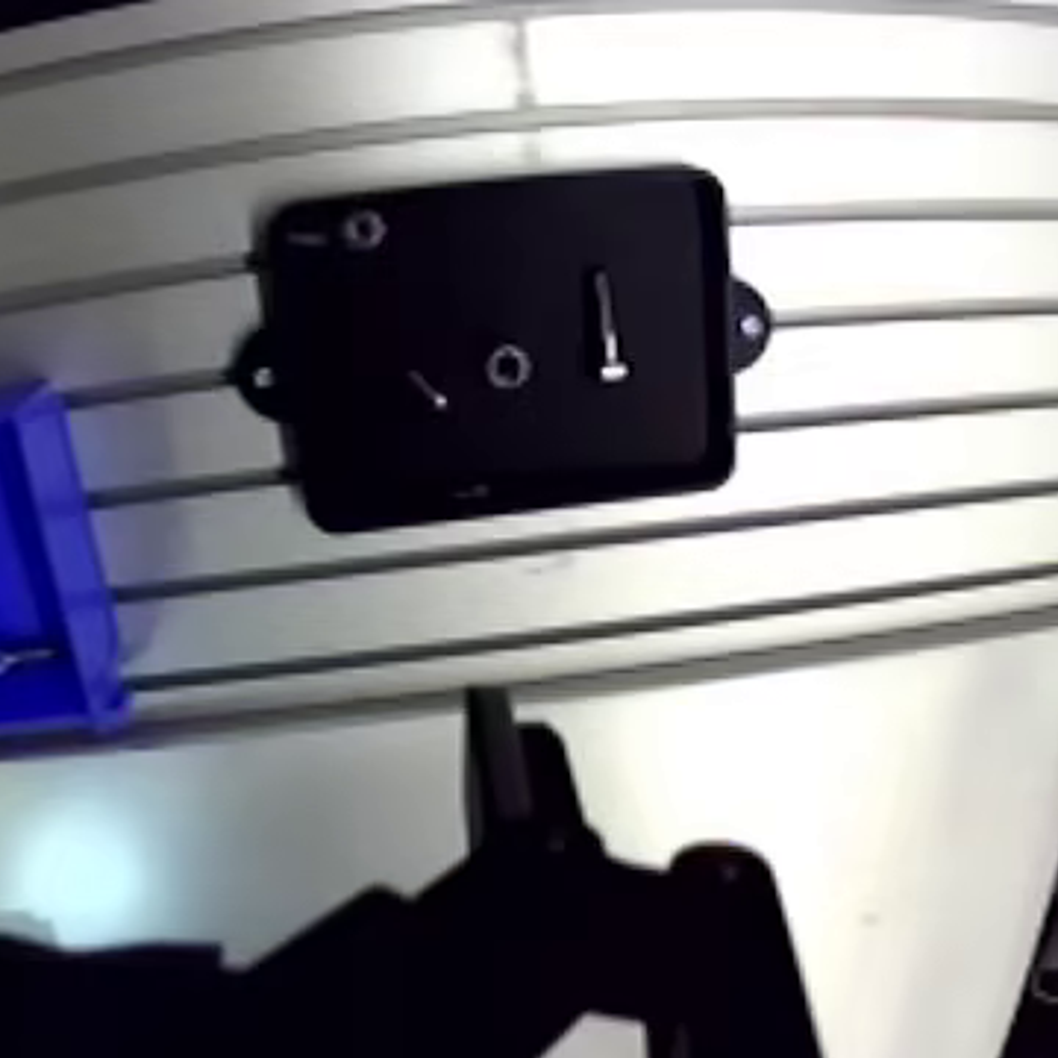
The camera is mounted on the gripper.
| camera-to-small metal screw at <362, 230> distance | 468 millimetres |
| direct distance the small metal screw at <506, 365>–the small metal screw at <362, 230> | 87 millimetres |
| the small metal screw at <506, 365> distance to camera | 492 millimetres |
